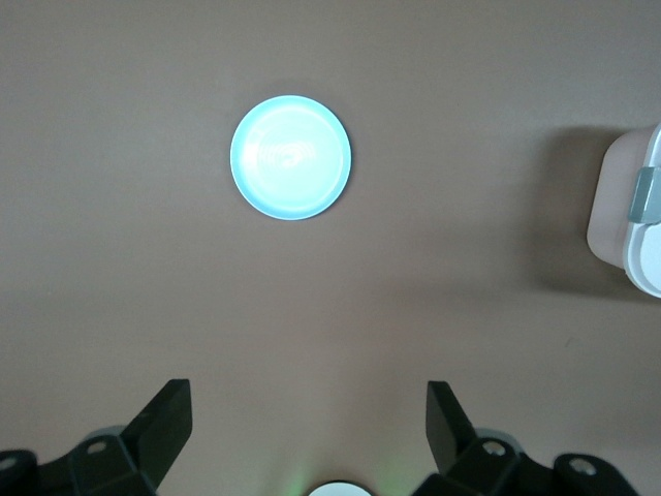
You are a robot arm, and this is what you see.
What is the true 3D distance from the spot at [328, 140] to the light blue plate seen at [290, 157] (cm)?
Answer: 6.4 cm.
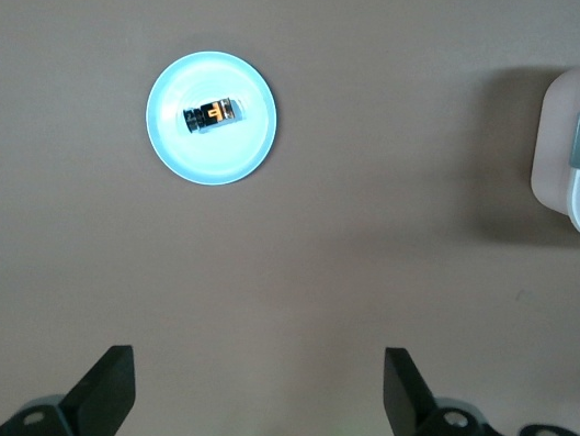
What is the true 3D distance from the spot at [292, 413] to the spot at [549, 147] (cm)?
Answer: 55.6 cm.
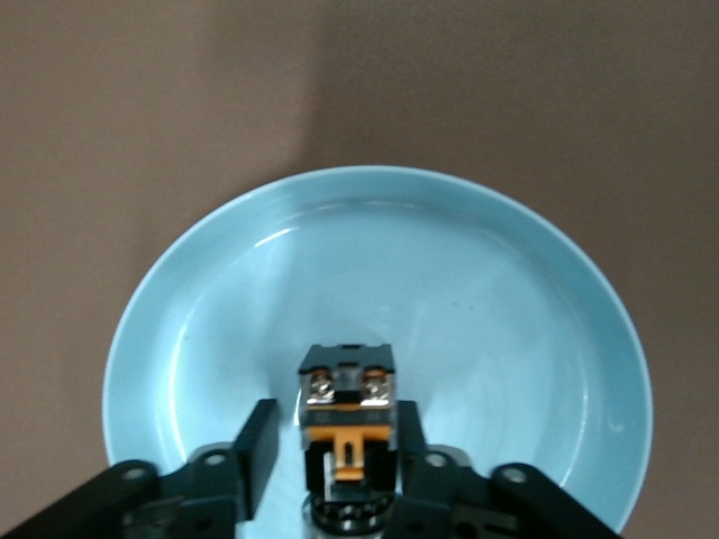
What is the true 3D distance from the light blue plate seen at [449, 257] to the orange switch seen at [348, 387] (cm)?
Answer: 5.3 cm.
